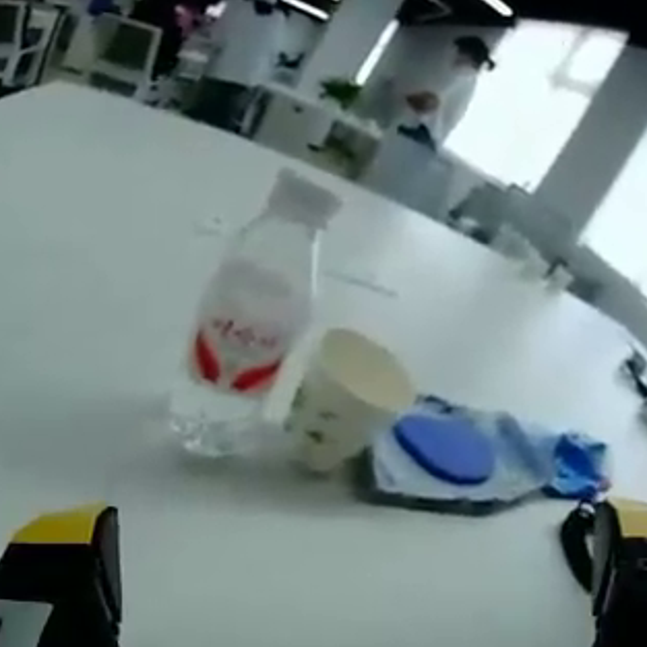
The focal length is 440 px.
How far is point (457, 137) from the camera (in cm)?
413.8
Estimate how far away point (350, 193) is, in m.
1.011
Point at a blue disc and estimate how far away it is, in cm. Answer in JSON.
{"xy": [445, 445], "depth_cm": 36.5}
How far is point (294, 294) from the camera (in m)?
0.208
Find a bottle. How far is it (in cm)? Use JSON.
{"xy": [255, 309], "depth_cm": 20.3}
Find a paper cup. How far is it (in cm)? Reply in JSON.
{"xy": [356, 387], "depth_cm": 25.5}
